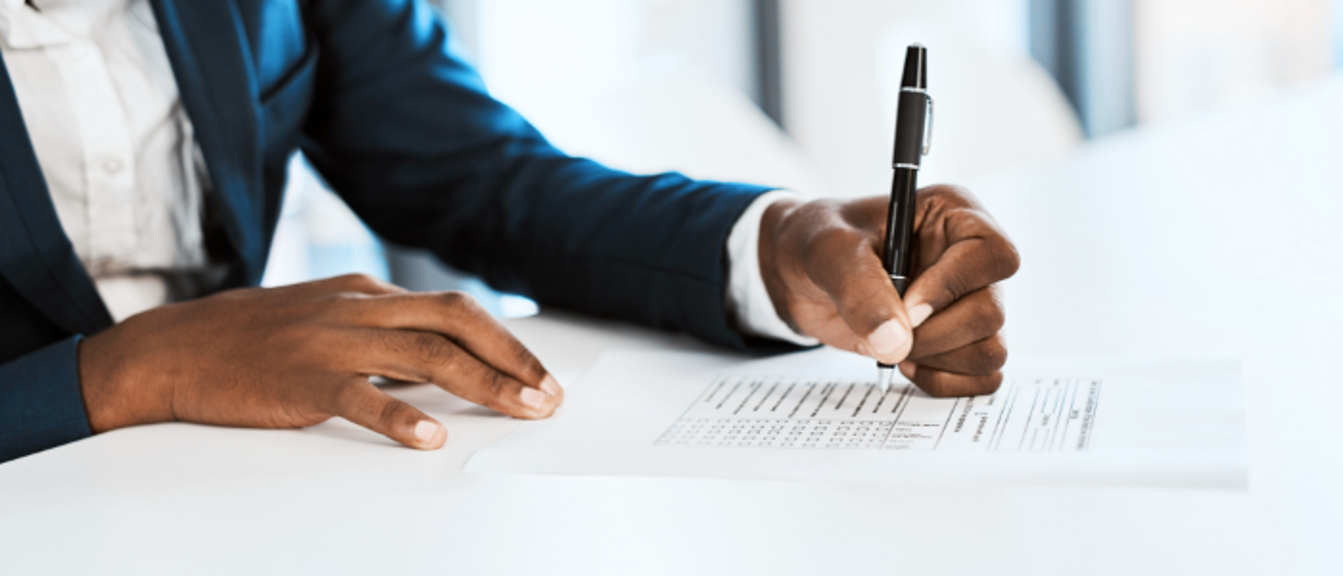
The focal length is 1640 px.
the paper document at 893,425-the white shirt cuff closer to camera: paper document
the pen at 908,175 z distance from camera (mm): 657
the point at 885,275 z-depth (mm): 637
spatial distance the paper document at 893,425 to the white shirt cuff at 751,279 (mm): 152
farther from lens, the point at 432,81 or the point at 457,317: point at 432,81
